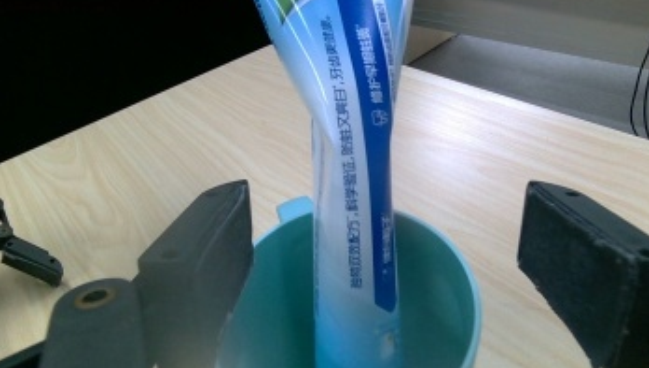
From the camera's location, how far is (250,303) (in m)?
0.155

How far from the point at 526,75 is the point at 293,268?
5.711ft

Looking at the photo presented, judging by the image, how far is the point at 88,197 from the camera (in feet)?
1.248

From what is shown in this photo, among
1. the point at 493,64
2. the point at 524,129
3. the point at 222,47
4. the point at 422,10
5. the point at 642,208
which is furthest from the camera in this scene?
the point at 493,64

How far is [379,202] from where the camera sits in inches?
4.40

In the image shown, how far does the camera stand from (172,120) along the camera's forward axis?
1.535ft

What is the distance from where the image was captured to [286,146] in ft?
1.269

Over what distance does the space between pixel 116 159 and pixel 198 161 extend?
9.4 cm

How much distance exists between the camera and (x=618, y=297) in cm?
6.4

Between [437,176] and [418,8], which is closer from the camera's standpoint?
[437,176]

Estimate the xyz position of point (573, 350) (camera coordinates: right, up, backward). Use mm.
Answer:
(127, -85, -199)

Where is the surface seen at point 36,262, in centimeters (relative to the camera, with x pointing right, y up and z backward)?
(-19.0, -5.2, -28.0)

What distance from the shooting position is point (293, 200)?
0.606 ft

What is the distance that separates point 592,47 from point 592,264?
1394mm

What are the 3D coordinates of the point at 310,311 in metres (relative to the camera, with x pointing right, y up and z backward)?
(-0.006, -0.057, -0.184)

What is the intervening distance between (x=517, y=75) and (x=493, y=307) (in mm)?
1654

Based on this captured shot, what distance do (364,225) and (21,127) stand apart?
1.124 metres

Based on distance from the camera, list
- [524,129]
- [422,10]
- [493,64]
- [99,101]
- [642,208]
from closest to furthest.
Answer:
1. [642,208]
2. [524,129]
3. [99,101]
4. [422,10]
5. [493,64]

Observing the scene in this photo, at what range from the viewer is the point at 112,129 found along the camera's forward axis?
1.551 ft

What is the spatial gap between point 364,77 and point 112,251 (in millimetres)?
284

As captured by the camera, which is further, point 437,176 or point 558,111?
point 558,111

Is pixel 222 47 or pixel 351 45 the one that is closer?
pixel 351 45

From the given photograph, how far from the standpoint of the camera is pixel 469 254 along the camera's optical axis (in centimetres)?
25.5
